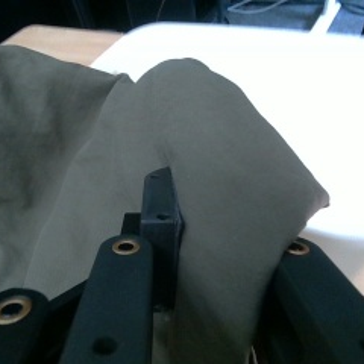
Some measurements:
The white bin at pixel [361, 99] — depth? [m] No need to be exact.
0.31

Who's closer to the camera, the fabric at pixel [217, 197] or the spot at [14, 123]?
fabric at pixel [217, 197]

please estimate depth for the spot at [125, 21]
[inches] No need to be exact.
63

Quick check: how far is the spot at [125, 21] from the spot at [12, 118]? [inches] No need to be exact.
64

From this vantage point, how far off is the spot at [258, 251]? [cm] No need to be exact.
7

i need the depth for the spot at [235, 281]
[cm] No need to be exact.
7

